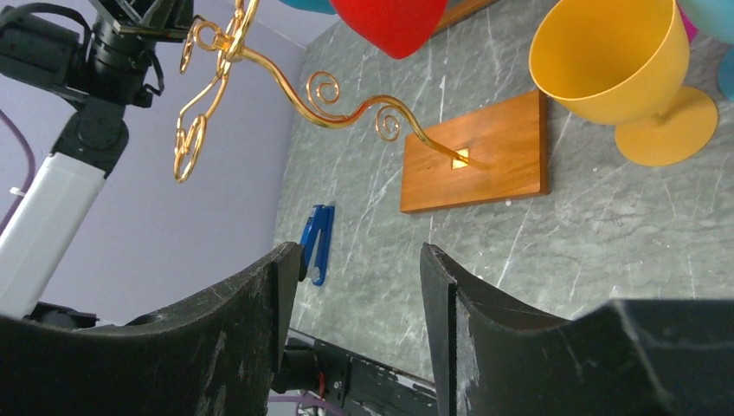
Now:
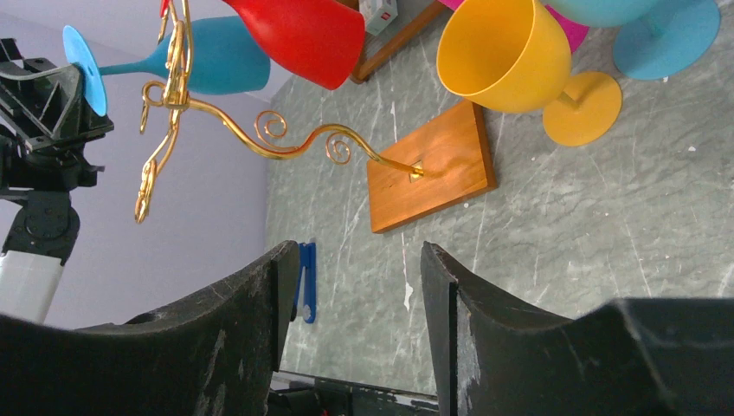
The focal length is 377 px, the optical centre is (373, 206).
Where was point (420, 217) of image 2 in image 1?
[455, 206]
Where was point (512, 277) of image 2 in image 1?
[546, 288]
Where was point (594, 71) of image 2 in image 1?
[690, 87]
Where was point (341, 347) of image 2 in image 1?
[347, 316]
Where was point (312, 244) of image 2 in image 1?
[332, 208]
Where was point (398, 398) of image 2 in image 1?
[400, 378]
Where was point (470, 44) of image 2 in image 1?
[569, 37]
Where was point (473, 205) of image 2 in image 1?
[516, 205]
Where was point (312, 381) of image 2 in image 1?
[312, 342]
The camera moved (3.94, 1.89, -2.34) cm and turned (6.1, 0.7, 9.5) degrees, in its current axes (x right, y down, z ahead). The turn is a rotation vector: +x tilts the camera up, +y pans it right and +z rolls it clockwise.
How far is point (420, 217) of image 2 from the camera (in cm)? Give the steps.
Same point in image 1: (455, 206)
Lens distortion: small
Without the rotation = (455, 206) rotated by (-6.1, -0.7, -9.5) degrees = (453, 233)
Disparity in x = 453 - 420 = 33 px
Pixels from centre = 453 - 373 = 80 px
Depth = (focal length * move right - pixels from centre * move ahead) / disparity = (377 * 3.94 - 80 * (-2.34)) / 33 = (1485.38 - (-187.2)) / 33 = 1672.58 / 33 = 50.7 cm
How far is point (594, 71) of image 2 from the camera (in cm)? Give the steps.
Same point in image 1: (690, 87)
Lens distortion: small
Without the rotation = (690, 87) rotated by (-6.1, -0.7, -9.5) degrees = (652, 83)
Disparity in x = 652 - 594 = 58 px
Pixels from centre = 652 - 373 = 279 px
Depth = (focal length * move right - pixels from centre * move ahead) / disparity = (377 * 3.94 - 279 * (-2.34)) / 58 = (1485.38 - (-652.86)) / 58 = 2138.24 / 58 = 36.9 cm
